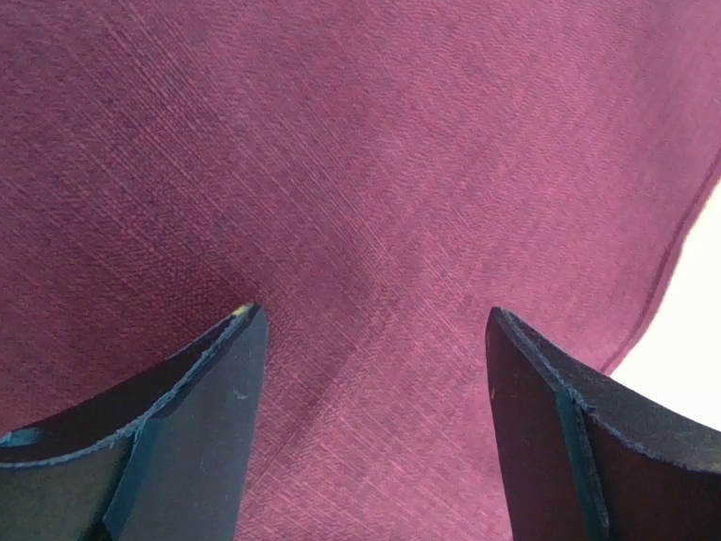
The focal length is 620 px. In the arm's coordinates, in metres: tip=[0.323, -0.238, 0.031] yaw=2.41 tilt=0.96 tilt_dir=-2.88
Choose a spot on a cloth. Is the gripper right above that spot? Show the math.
Cloth: at (363, 114)
Spot straight below the gripper: (324, 308)
Gap right in the image ≈ 0.011 m
Gap up in the image ≈ 0.053 m
Image right, in the arm's axes = (cos(yaw), sin(yaw)) = (cos(2.41), sin(2.41)) = (-0.744, 0.668)
Image up, in the arm's axes = (-sin(yaw), cos(yaw)) = (-0.668, -0.744)
Move = gap right * image right + gap up * image up = 0.011 * (-0.744, 0.668) + 0.053 * (-0.668, -0.744) = (-0.044, -0.032) m
New position = tip + move = (0.323, -0.238) + (-0.044, -0.032) = (0.279, -0.270) m
Length of the move = sqrt((-0.044)^2 + (-0.032)^2) = 0.054 m
Lined up (within 0.02 m)? 0.054 >= 0.02, so no
